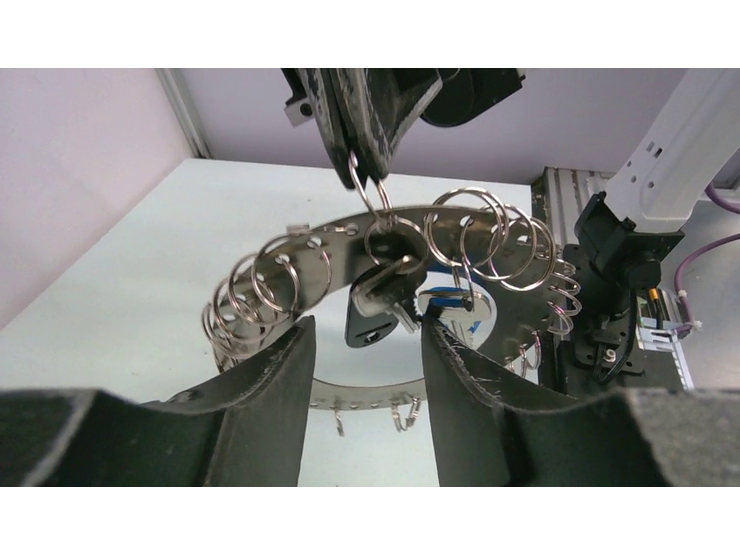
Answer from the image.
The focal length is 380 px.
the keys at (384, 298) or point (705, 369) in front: The keys at (384, 298)
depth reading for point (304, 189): 69.3 cm
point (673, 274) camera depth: 49.8 cm
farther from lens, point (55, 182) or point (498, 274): Point (55, 182)
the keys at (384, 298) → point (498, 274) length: 3.9 cm
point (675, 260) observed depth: 51.3 cm
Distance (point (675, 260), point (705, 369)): 17.3 cm
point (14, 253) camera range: 52.5 cm
